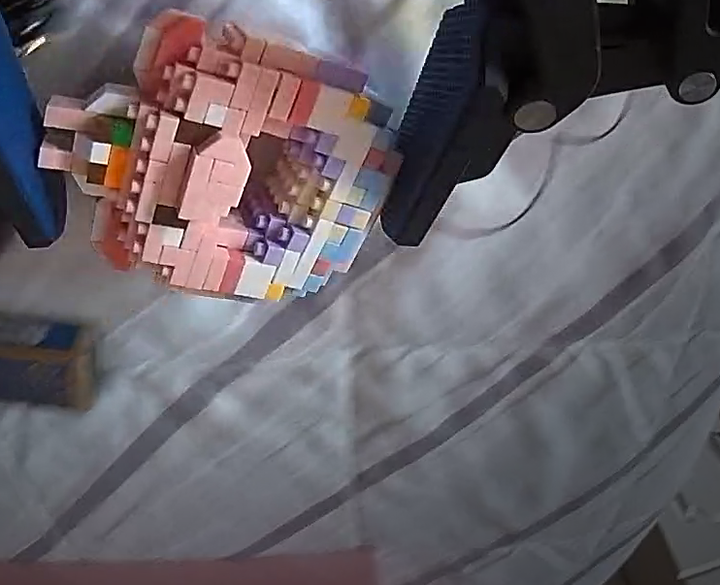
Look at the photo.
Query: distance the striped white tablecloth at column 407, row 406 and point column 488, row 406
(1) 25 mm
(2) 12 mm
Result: (1) 25 mm
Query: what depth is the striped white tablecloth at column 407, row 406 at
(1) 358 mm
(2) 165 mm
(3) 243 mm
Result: (2) 165 mm
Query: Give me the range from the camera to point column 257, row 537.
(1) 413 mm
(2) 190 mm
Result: (2) 190 mm
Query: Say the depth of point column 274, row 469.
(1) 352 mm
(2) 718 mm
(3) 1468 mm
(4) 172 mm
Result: (4) 172 mm
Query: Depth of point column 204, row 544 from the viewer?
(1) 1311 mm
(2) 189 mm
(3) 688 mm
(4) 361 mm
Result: (2) 189 mm
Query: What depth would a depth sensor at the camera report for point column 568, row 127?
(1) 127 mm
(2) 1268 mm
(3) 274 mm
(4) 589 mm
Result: (1) 127 mm
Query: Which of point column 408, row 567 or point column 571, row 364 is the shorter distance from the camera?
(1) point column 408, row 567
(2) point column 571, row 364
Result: (2) point column 571, row 364
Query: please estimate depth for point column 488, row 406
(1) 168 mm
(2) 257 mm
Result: (1) 168 mm
